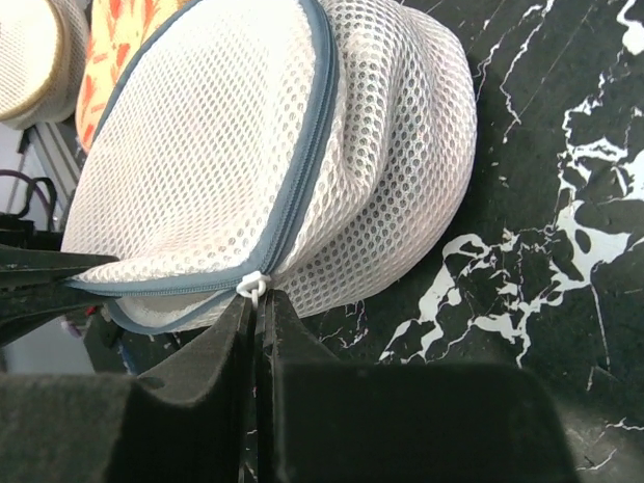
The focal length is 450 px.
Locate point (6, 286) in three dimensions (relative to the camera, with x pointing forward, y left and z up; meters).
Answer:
(0.145, 0.109, -0.015)

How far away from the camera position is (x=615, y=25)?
19.1cm

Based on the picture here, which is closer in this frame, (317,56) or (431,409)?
(431,409)

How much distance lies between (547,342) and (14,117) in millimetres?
524

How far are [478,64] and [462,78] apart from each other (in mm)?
51

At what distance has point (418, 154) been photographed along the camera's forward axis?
16.7 cm

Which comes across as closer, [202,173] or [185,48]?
[202,173]

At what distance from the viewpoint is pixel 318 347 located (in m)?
0.094

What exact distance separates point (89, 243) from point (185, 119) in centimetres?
6.8

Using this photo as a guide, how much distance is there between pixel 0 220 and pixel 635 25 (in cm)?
45.1

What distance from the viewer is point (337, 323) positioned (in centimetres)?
26.5

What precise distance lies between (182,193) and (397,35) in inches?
3.91

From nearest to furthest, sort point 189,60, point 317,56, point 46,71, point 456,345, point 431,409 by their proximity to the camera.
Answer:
point 431,409 < point 317,56 < point 189,60 < point 456,345 < point 46,71

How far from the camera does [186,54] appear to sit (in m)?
0.200

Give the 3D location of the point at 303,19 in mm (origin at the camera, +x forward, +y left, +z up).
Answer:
(157, 7, 77)

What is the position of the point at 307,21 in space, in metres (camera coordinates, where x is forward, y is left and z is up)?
(0.156, 0.005, 0.076)

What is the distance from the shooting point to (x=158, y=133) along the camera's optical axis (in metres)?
0.196

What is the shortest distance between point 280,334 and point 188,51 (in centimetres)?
15.5

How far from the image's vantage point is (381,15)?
0.164 metres

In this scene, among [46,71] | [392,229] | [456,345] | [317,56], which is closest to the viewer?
[317,56]

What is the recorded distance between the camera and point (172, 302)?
154 millimetres

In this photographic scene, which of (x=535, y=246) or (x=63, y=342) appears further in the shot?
(x=63, y=342)

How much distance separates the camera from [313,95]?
0.468 feet
